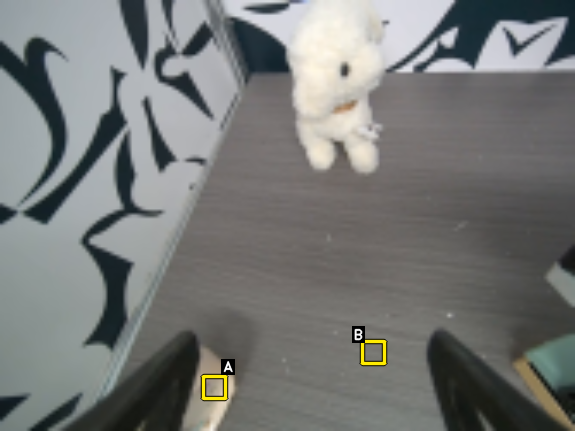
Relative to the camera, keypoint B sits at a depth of 279 mm.
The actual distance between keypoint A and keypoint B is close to 178 mm.
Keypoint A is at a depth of 263 mm.
